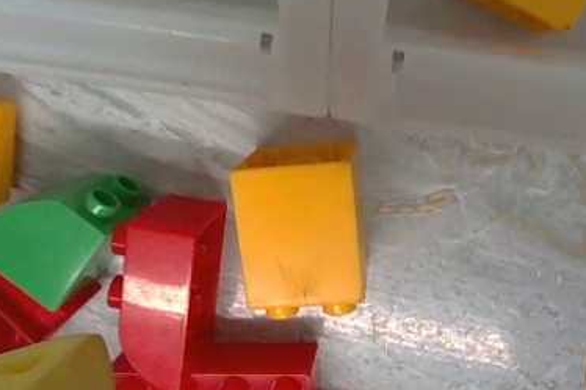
Prompt: Suppose the picture is rotated 270 degrees clockwise. Is the green brick at (44, 243) then in the bottom or top half?
Response: bottom

Prompt: In the camera's view, which direction should the gripper travel to get farther from the green brick at (44, 243), right or left?
Response: right

